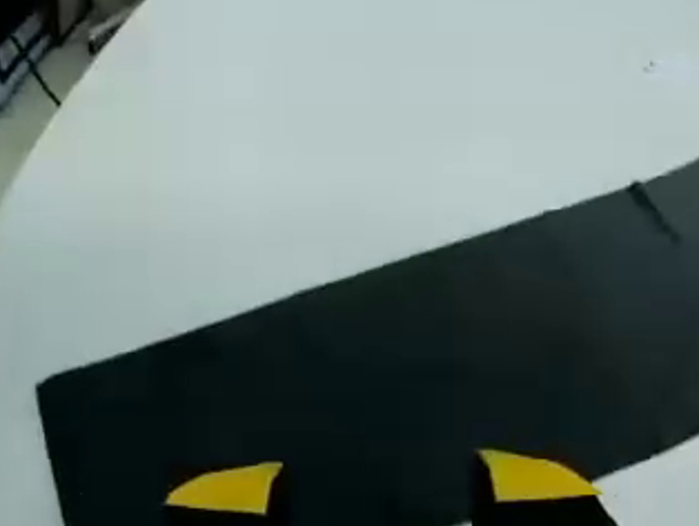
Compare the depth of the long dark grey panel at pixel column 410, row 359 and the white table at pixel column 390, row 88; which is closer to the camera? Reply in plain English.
Looks like the long dark grey panel.
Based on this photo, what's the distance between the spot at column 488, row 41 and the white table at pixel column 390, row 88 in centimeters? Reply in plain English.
I get 12.1 centimetres.
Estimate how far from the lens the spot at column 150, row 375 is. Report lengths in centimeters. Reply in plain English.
The depth is 17.4 centimetres.
